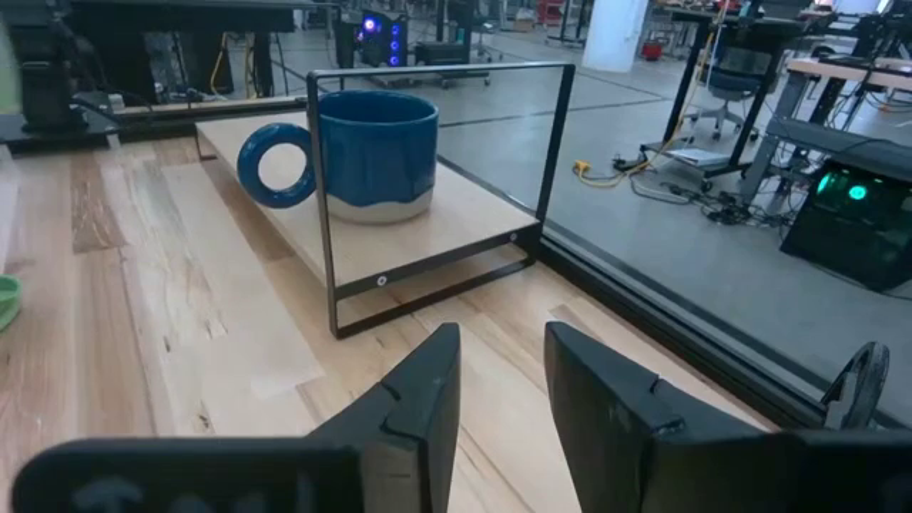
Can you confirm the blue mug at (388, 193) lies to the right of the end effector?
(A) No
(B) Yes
A
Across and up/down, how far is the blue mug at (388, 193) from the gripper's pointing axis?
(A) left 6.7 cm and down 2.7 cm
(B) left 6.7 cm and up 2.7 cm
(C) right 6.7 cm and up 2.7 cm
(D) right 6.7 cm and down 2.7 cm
A
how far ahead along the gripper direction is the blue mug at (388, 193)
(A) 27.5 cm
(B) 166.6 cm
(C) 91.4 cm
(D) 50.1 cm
A
